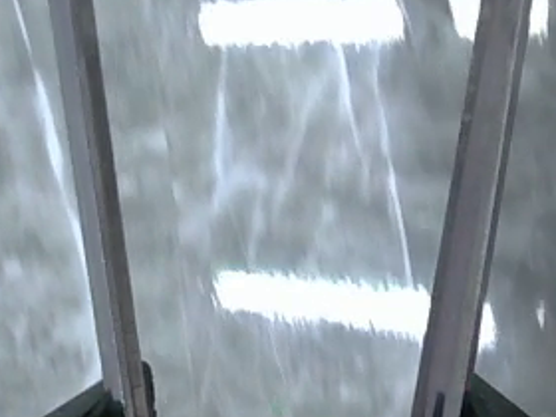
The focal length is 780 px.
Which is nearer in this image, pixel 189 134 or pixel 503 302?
pixel 503 302

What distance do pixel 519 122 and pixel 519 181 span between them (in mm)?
14

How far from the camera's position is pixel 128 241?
24.1cm

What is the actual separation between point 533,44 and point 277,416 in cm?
12.8

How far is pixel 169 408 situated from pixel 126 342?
2.6 centimetres

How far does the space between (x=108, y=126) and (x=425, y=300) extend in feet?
0.344

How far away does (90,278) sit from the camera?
0.246 m

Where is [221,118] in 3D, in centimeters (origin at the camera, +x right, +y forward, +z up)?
(-1.5, 21.4, 2.4)

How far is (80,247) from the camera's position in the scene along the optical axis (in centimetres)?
25.1

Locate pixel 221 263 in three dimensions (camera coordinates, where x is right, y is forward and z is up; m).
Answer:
(-0.016, 0.227, -0.016)

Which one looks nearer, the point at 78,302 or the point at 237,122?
the point at 237,122

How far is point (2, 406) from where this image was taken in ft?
0.954

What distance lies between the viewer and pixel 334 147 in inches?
7.91

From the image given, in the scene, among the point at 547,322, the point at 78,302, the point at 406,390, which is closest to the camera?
the point at 547,322

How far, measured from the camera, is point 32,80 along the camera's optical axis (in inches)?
9.53

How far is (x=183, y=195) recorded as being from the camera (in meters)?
0.227

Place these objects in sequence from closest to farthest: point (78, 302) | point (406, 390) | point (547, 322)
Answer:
point (547, 322), point (406, 390), point (78, 302)

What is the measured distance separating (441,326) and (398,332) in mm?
13

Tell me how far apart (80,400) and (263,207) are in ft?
0.326

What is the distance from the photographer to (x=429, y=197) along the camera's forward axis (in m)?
0.192

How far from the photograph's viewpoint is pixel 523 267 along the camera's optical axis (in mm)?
185

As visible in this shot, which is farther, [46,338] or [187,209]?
[46,338]

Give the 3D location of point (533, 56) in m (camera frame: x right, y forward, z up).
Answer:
(0.056, 0.173, 0.033)
